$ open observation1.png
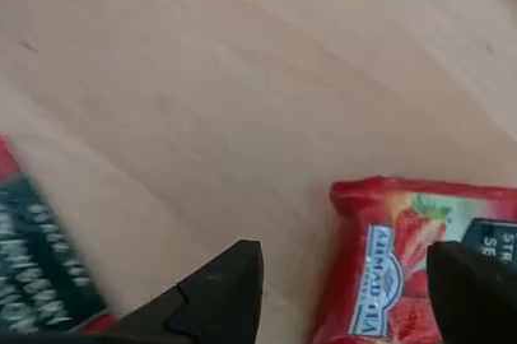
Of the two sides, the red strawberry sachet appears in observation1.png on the right.
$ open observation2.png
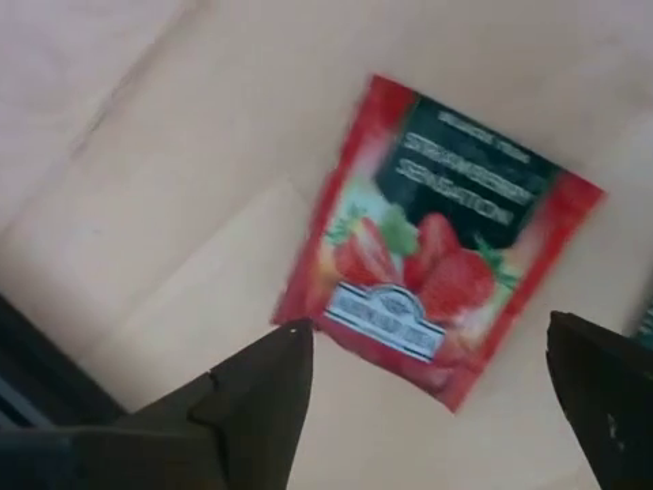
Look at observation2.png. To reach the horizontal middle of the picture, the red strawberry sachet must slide left.
